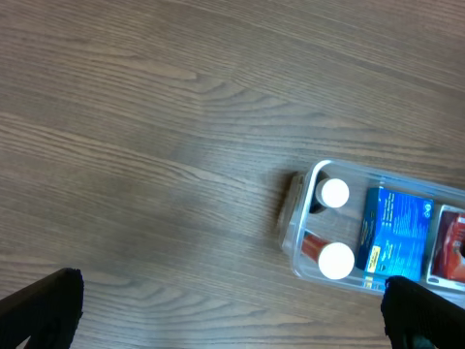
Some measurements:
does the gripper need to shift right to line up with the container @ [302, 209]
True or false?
true
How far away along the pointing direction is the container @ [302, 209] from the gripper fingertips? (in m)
0.21
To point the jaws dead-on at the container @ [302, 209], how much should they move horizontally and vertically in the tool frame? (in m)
0.07 right / 0.11 down
